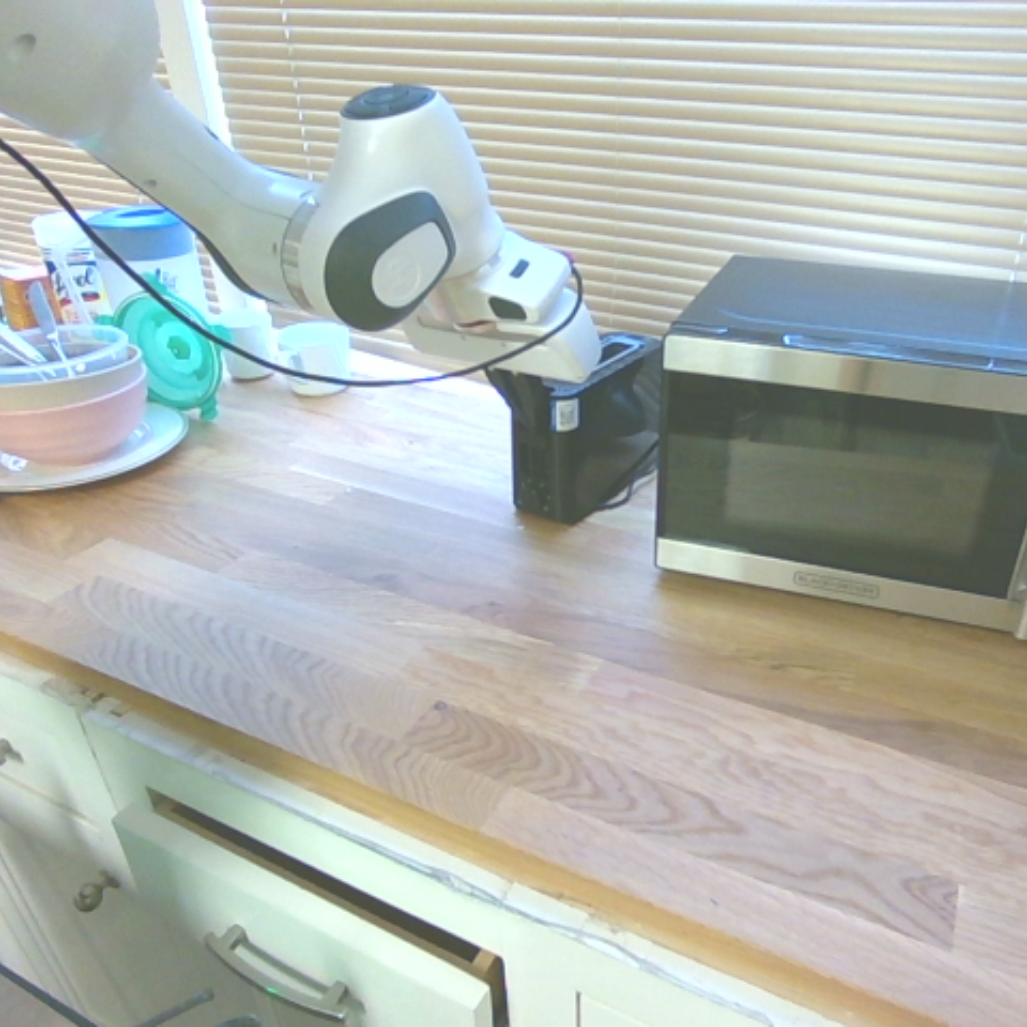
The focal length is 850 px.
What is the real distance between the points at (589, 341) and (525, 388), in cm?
10.9
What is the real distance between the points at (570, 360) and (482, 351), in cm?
9.8
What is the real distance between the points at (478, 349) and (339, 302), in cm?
19.9
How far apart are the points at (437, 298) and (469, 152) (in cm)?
11.8
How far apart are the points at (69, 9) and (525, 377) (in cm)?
44.0
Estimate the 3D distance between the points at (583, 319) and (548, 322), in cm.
3.4
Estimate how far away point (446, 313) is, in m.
0.698
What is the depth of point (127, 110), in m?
0.450
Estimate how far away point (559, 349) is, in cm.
71.3
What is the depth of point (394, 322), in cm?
61.0
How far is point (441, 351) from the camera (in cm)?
79.7
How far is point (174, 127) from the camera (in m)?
0.553
